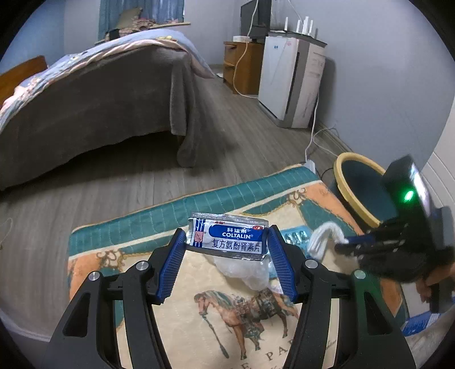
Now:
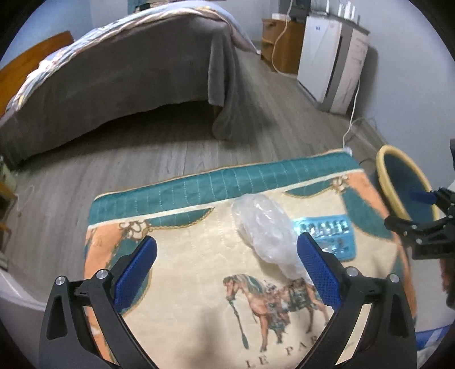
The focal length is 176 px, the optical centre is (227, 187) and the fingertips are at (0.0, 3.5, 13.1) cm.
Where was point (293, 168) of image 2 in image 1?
[250, 189]
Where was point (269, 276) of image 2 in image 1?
[236, 289]
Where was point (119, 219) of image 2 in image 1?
[95, 250]
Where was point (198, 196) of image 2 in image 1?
[163, 224]
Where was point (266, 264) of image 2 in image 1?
[230, 279]
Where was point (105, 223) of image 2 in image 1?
[83, 254]
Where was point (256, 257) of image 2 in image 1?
[221, 274]
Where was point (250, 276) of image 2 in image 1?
[218, 291]
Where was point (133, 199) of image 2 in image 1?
[107, 231]
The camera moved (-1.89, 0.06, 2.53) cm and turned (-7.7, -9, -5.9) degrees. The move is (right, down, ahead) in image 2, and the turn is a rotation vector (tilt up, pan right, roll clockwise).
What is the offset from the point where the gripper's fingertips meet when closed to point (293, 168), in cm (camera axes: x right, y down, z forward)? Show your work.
In image 1: (250, 189)
Lens distortion: too large to triangulate
Depth by eye: about 25.9 cm
Right of the camera: about 10.3 cm
Down from the camera: about -2.9 cm
From the fingertips = (right, down, depth) - fingertips = (10.3, -2.9, 25.9) - (0.0, 3.5, 13.1) = (10.3, -6.4, 12.8) cm
Is that point where the fingertips would close? no
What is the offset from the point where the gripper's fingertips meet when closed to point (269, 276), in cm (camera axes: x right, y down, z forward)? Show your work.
In image 1: (236, 289)
Lens distortion: too large to triangulate
Depth by eye: about 18.7 cm
Right of the camera: about 5.0 cm
Down from the camera: about 10.6 cm
From the fingertips = (right, down, depth) - fingertips = (5.0, 10.6, 18.7) - (0.0, 3.5, 13.1) = (5.0, 7.1, 5.6) cm
Is that point where the fingertips would close? no
